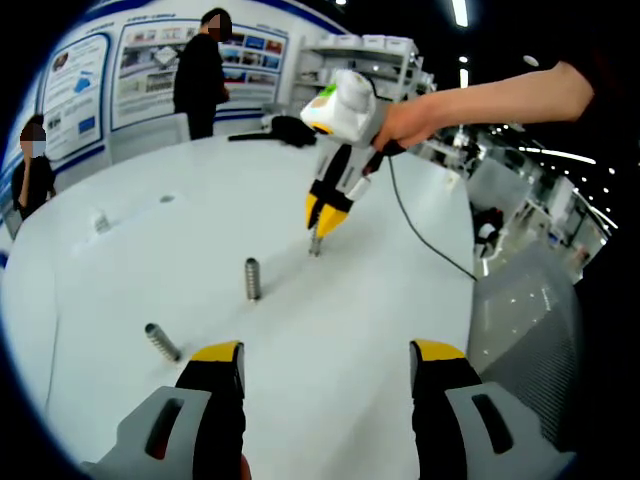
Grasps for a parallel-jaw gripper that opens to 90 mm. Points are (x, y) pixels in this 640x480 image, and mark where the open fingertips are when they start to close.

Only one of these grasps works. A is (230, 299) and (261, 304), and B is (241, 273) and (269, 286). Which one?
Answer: B

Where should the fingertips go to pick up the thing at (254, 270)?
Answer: [[239, 279], [267, 285]]

